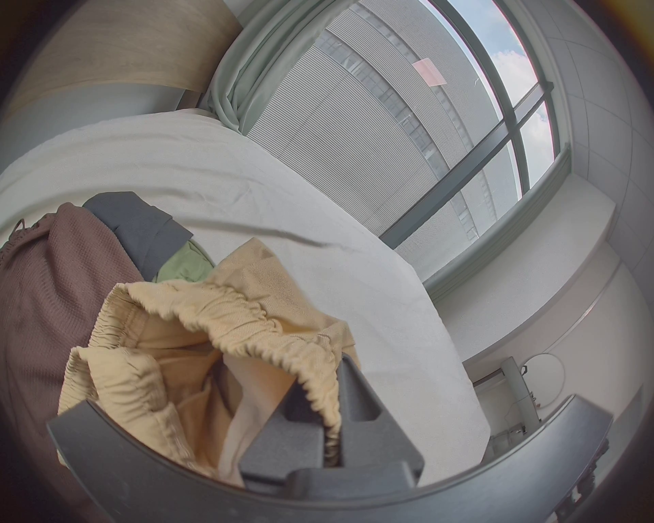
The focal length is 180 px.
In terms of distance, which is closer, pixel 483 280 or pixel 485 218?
pixel 485 218

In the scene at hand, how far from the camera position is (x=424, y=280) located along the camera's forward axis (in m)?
1.716

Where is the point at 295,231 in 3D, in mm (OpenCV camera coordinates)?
(-82, -83, 466)

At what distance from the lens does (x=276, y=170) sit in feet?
2.354

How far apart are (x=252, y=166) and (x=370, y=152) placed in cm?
79.8

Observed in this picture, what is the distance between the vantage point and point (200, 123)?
0.484m

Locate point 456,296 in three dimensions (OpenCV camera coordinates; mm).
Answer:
(1509, 393, 1720)

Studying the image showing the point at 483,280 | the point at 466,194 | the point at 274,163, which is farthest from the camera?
the point at 483,280

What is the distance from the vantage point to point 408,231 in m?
1.310

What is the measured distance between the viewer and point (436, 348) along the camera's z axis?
0.661m

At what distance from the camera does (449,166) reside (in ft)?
3.625

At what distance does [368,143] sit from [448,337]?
1364 millimetres

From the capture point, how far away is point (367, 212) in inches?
51.52

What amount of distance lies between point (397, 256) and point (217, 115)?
1514mm

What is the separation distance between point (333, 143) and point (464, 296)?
6.587 feet

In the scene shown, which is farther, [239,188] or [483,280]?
[483,280]

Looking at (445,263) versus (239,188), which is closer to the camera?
(239,188)

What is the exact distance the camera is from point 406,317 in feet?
2.114

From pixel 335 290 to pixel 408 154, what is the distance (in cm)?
115.8

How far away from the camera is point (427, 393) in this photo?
0.392 meters

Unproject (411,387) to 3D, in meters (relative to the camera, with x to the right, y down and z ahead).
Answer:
(0.219, 0.322, 0.362)

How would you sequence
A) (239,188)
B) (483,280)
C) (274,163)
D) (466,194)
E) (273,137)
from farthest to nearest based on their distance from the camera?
(483,280), (466,194), (273,137), (274,163), (239,188)

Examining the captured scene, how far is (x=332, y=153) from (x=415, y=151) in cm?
58.9
